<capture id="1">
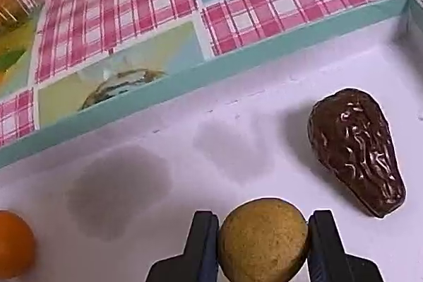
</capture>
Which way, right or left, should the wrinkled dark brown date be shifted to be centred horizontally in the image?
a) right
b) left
b
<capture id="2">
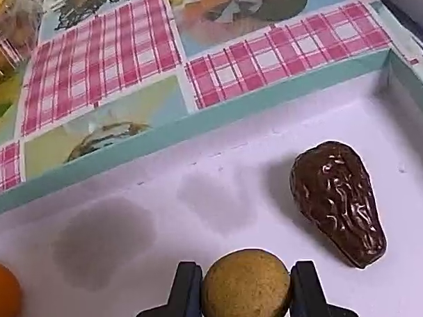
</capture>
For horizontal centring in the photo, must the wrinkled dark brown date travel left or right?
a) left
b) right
a
